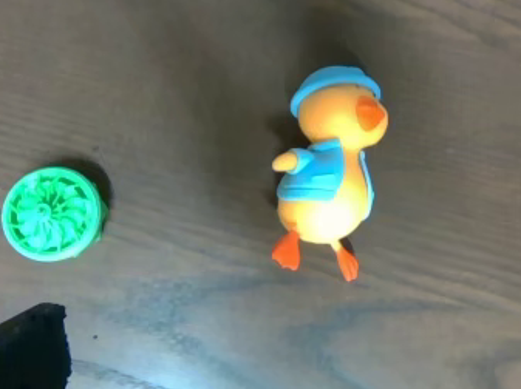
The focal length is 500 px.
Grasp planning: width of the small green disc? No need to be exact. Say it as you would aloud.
fifty-three millimetres
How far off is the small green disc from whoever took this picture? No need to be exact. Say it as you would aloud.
two hundred seventy-six millimetres
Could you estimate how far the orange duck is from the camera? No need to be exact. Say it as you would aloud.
two hundred seventy-one millimetres
